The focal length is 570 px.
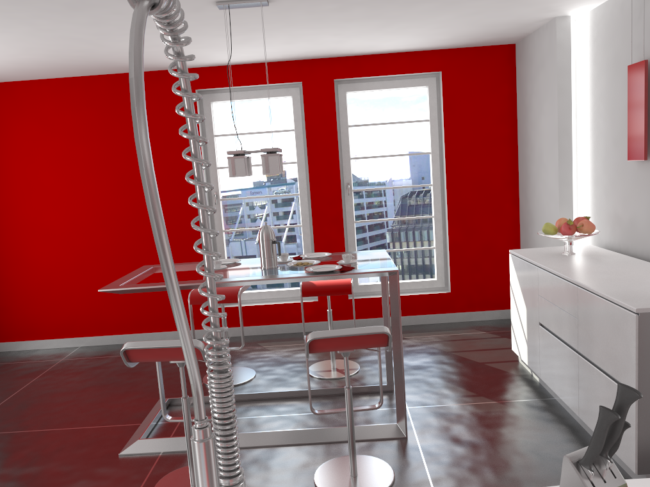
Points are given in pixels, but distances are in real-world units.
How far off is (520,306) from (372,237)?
6.04 ft

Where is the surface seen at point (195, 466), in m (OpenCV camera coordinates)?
(-0.15, 0.25, 0.64)

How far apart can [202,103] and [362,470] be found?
3.81 m

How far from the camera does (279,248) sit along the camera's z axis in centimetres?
348

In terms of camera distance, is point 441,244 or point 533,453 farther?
point 441,244

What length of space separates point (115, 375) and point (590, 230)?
383cm

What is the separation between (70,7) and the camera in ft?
10.7

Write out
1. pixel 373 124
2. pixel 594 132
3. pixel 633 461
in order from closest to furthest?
pixel 633 461 < pixel 594 132 < pixel 373 124

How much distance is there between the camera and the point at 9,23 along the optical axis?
3.48 meters

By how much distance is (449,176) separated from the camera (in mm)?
5406

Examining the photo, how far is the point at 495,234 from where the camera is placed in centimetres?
547

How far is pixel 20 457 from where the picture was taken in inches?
134

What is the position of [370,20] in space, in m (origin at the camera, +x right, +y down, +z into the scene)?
(0.32, -1.58, 4.01)

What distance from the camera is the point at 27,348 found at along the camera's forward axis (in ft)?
18.6

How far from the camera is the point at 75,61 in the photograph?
184 inches

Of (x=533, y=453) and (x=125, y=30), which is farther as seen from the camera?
(x=125, y=30)

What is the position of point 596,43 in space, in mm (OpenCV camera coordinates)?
(1972, -1451, 4129)

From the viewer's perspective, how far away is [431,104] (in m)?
5.42

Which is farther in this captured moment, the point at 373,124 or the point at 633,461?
the point at 373,124

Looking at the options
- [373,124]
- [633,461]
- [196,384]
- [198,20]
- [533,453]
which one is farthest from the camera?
[373,124]

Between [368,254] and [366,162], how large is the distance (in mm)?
1933

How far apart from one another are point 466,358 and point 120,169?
360 cm

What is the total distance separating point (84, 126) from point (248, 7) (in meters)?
2.63
